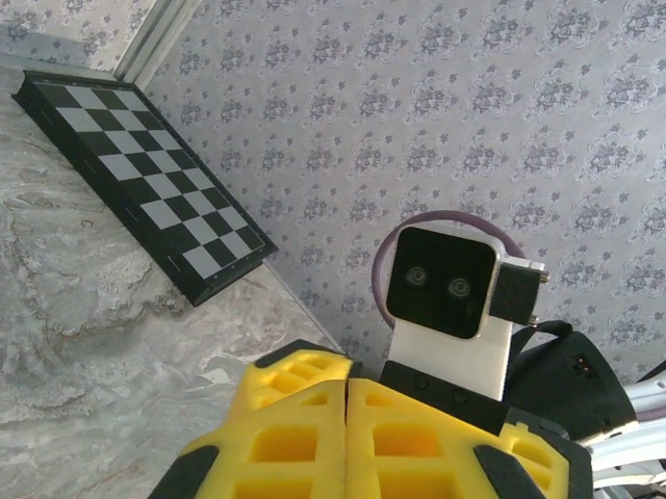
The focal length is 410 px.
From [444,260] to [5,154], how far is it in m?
0.517

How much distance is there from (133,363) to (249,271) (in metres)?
0.239

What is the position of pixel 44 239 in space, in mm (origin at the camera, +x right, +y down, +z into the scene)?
(-307, -11, 422)

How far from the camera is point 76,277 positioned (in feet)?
1.384

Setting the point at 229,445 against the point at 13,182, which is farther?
the point at 13,182

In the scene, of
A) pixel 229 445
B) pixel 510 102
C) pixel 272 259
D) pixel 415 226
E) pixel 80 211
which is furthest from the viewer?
pixel 272 259

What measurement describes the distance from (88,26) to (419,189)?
58.1 cm

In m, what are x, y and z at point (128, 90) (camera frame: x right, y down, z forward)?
(-0.326, -0.248, 0.630)

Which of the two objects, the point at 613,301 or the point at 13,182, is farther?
the point at 613,301

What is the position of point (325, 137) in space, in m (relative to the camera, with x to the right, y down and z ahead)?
(-0.022, -0.189, 0.686)

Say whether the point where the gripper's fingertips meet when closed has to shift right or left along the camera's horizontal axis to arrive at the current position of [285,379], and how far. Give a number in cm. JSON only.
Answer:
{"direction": "left", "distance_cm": 1.9}

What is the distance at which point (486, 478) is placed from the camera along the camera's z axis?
5.4 centimetres

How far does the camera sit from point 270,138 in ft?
2.355

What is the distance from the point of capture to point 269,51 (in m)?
0.679

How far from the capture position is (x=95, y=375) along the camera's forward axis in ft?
1.227

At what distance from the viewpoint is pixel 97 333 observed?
15.79 inches

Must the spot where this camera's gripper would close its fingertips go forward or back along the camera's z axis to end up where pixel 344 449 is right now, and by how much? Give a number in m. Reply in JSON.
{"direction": "back", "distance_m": 0.030}

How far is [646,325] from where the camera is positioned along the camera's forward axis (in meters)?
0.606

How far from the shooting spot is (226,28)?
2.268 feet

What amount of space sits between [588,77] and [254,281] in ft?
1.824

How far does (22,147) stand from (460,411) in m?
0.556

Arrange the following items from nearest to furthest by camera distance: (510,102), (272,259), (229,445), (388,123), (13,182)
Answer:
(229,445) → (13,182) → (510,102) → (388,123) → (272,259)

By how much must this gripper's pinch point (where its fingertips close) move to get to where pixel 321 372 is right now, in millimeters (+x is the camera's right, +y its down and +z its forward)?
(-7, 9, 53)

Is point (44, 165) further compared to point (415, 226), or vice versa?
point (44, 165)

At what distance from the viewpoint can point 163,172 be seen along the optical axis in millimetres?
570

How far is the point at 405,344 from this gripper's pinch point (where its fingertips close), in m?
0.088

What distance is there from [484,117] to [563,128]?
109 millimetres
